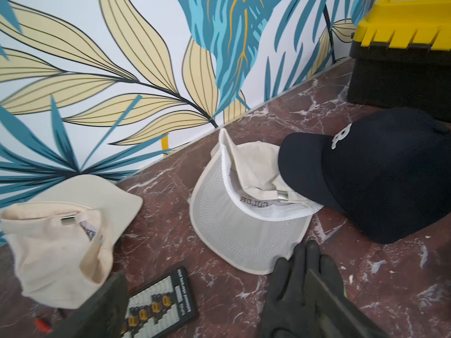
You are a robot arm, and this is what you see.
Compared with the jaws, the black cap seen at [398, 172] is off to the right.
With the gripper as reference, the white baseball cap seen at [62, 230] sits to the left.
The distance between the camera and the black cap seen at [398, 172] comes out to 9.1in.
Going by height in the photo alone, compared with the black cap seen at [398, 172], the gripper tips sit lower.
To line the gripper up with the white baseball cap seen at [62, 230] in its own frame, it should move 11.2in left and 6.6in down.
